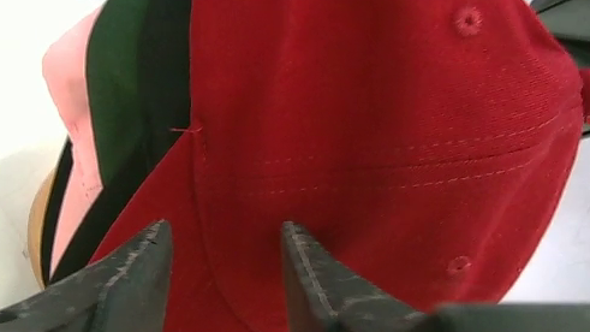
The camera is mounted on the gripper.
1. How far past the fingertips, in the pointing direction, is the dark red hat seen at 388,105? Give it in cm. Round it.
In the gripper's forward direction, the gap from the tips to the dark red hat seen at 388,105 measures 2 centimetres.
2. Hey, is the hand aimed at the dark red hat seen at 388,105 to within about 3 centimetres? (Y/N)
N
